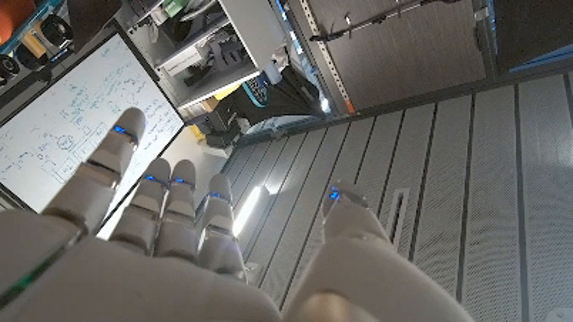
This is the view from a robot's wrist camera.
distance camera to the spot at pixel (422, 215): 161 centimeters
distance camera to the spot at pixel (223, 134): 245 centimeters
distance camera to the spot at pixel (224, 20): 187 centimeters
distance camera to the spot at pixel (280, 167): 241 centimeters
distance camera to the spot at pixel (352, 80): 222 centimeters
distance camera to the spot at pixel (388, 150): 201 centimeters
